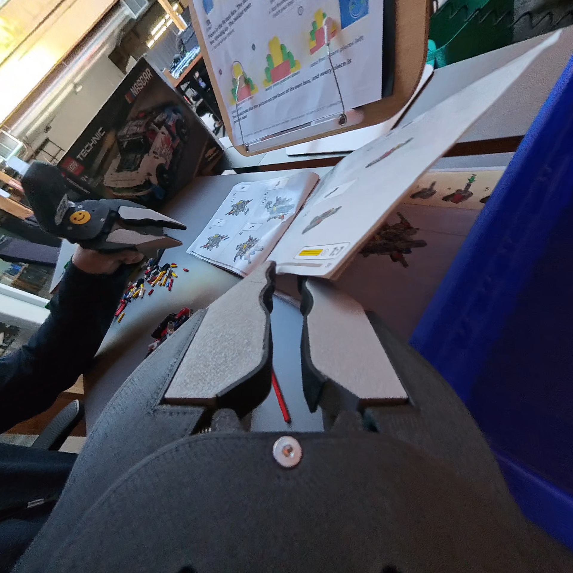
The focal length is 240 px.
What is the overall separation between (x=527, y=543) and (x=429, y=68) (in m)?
0.503

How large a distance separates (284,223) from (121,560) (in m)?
0.351

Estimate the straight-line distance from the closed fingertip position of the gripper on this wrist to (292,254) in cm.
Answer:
1.5

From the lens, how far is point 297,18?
269mm

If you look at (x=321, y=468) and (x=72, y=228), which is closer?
(x=321, y=468)

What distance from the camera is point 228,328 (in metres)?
0.086

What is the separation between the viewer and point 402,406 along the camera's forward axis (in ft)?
0.206

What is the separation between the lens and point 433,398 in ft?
0.211

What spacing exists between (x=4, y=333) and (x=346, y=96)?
19.067 ft

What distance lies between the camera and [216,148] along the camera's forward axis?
2.405 feet

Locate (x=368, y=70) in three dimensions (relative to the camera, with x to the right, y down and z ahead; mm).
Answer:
(84, -220, 246)

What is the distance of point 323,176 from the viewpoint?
1.163 ft

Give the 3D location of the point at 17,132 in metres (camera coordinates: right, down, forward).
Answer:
(-5.295, -3.024, 4.726)

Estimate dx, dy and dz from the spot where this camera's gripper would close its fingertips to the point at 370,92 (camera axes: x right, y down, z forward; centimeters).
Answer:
(8.9, -18.9, 10.0)

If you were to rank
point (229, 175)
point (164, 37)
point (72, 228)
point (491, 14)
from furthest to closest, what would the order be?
1. point (164, 37)
2. point (491, 14)
3. point (229, 175)
4. point (72, 228)

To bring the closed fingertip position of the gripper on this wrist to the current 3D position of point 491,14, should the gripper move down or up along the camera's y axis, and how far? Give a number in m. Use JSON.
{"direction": "up", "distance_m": 1.208}

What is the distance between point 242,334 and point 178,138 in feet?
2.661

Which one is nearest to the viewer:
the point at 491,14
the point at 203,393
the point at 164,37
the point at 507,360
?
the point at 203,393

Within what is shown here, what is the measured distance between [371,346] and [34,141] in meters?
7.768

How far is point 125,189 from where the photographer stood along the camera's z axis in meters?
0.757

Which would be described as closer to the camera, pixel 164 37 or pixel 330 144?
pixel 330 144

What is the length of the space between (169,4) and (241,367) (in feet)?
25.415

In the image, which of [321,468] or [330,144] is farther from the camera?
[330,144]

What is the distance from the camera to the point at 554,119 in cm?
11.8

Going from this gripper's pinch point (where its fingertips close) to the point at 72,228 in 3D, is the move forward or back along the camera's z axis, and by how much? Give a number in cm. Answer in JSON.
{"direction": "forward", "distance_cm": 19.0}

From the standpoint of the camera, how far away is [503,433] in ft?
0.461

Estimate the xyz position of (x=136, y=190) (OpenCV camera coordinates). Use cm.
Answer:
(-47.9, -30.5, 76.7)
